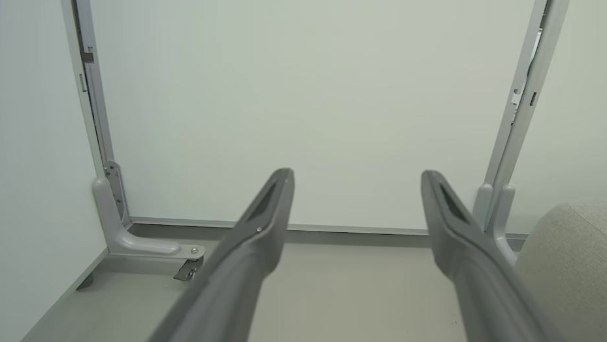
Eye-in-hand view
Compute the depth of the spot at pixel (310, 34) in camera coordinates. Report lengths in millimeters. approximately 689 millimeters
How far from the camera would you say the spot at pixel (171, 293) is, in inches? approximately 30.5 inches
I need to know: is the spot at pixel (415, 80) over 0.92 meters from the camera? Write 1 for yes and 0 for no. 0
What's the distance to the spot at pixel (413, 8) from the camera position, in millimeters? approximately 654 millimeters
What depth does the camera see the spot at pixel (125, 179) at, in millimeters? approximately 858 millimeters
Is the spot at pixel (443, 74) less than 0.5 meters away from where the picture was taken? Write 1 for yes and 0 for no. 0
